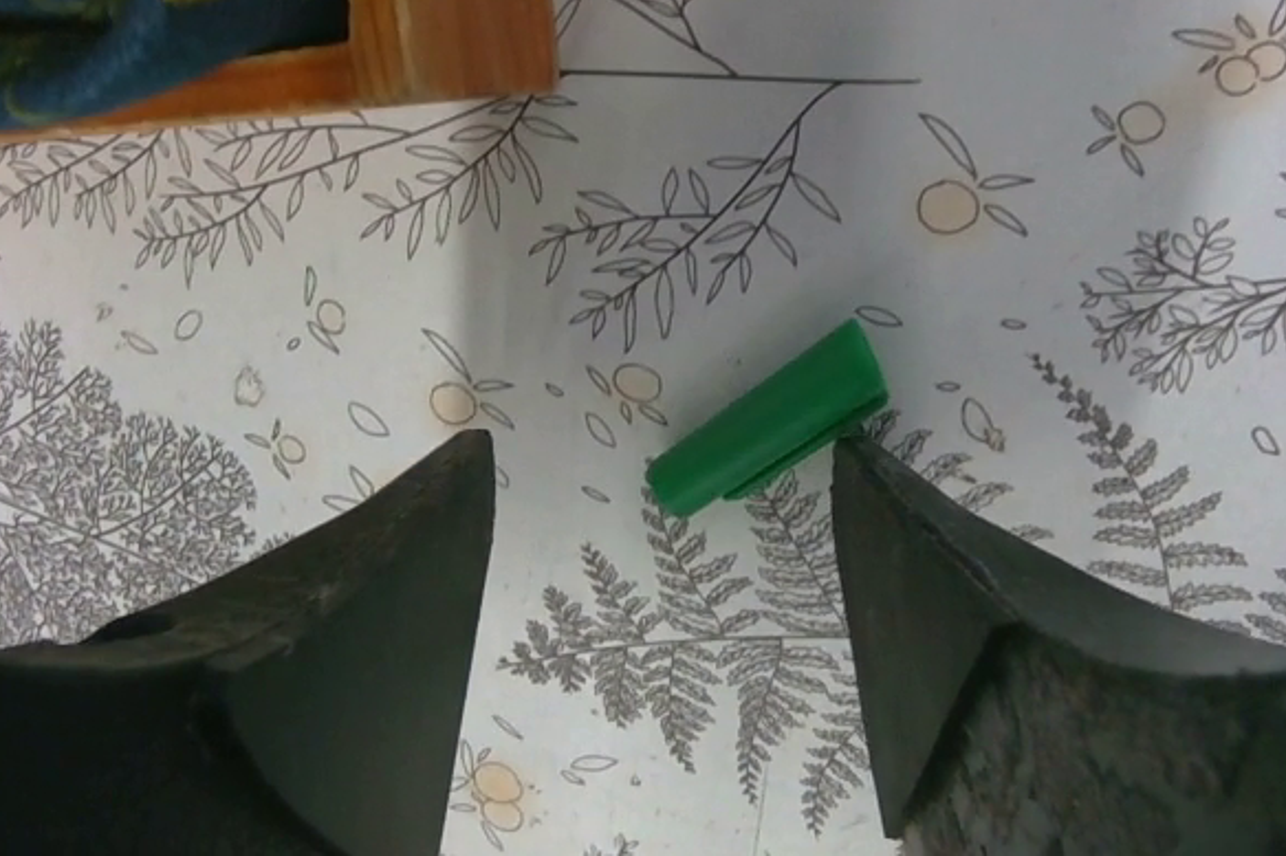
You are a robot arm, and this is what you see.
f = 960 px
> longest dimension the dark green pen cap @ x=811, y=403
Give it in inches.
1.6 in
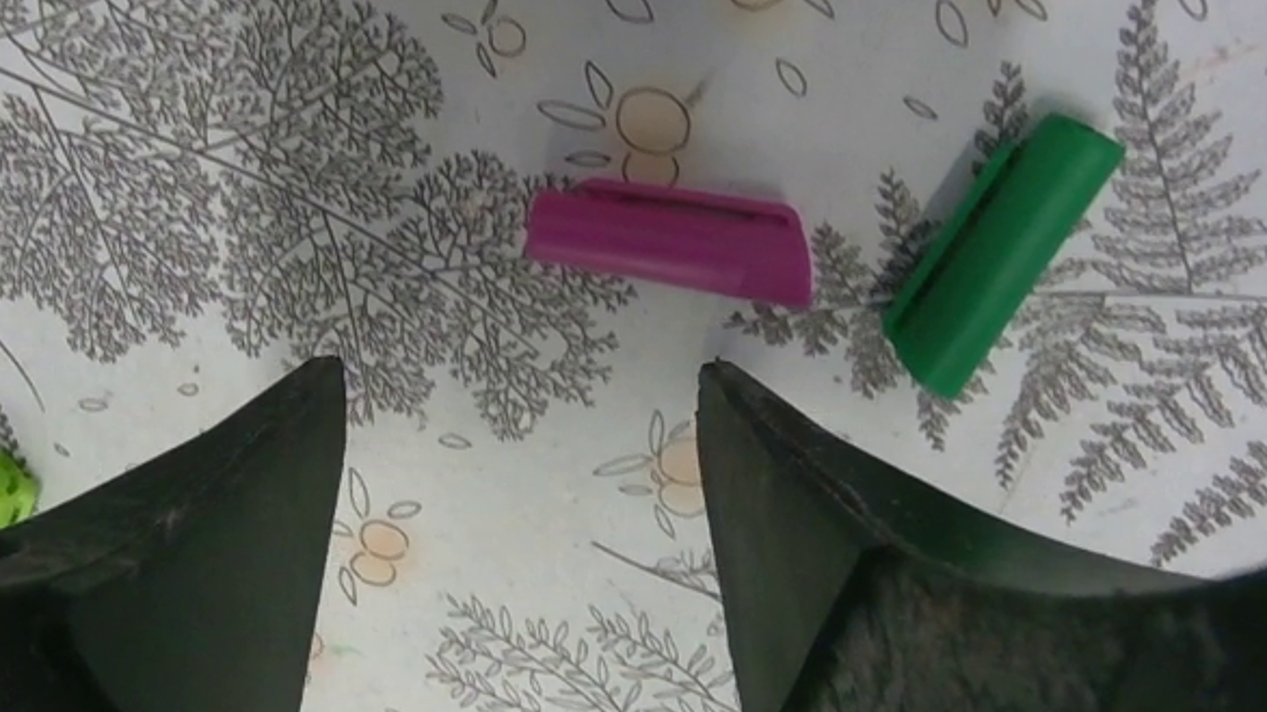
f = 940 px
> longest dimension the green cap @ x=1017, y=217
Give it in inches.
1.6 in
